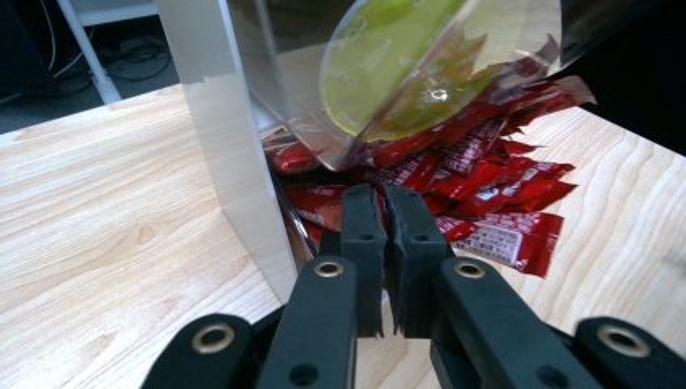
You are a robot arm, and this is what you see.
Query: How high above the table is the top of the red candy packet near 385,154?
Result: 13.3 cm.
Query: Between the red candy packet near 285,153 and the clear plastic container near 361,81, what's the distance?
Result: 4.8 cm.
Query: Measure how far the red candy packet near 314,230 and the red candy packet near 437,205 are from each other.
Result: 5.0 cm.
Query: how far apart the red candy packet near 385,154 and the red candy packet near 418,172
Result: 2.0 cm.
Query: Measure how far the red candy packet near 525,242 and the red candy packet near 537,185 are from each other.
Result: 3.3 cm.
